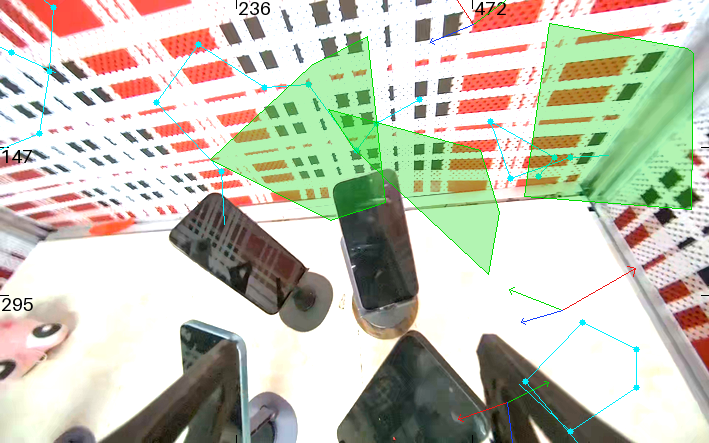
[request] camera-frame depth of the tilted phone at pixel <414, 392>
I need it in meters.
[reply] ~0.177 m
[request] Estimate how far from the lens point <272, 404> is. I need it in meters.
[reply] ~0.315 m
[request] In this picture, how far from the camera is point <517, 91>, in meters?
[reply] ~0.327 m
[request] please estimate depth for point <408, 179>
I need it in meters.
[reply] ~0.472 m
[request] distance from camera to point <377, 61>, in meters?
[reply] ~0.310 m
